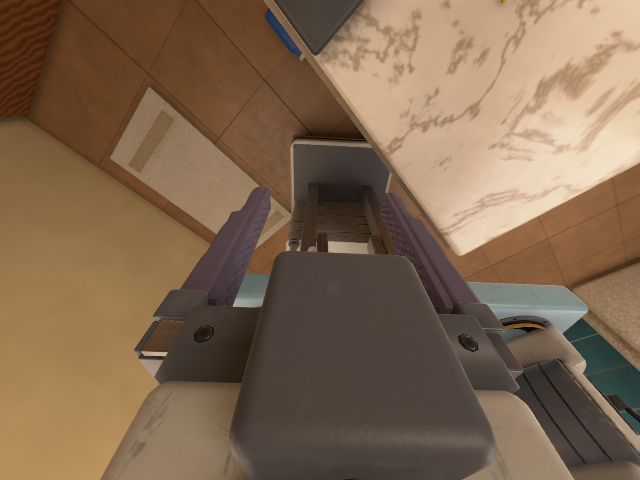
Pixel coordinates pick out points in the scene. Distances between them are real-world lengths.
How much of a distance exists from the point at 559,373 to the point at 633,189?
7.319 feet

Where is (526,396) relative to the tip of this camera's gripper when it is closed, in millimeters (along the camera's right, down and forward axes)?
(247, 220, 111)

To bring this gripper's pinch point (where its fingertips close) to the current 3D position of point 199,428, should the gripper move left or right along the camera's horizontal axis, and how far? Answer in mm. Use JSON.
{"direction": "left", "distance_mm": 27}

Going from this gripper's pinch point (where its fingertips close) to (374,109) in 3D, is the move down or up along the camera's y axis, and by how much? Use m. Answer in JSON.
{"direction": "up", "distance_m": 0.238}

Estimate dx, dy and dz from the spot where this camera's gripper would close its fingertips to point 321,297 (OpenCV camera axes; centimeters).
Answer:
(-0.4, 3.9, -12.6)

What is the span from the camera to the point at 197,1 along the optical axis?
1.010 m

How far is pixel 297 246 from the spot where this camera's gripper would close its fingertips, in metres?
0.840

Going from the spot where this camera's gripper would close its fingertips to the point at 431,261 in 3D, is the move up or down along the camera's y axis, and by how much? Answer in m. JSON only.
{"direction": "down", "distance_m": 0.038}

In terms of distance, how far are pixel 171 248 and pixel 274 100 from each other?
114.2 cm

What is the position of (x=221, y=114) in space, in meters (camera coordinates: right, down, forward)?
(-0.550, -0.701, 1.269)

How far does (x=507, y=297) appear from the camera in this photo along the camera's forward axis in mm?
329

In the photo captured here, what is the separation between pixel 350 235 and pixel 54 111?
5.829ft

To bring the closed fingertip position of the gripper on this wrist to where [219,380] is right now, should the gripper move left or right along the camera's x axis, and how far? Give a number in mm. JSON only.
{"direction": "left", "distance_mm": 26}

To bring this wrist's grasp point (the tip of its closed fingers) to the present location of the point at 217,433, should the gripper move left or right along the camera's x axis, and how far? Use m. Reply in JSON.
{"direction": "left", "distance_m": 0.023}

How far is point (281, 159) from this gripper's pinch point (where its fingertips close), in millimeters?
1352

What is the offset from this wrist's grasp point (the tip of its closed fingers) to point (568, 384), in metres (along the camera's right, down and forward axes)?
(0.278, 0.193, 0.092)

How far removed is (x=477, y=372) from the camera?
2.07 inches

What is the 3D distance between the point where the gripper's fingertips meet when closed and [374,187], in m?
1.184

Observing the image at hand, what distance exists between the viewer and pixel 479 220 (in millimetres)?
616

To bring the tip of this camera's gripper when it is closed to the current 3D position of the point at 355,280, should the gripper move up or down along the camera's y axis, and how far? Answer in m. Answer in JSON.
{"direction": "down", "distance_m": 0.037}
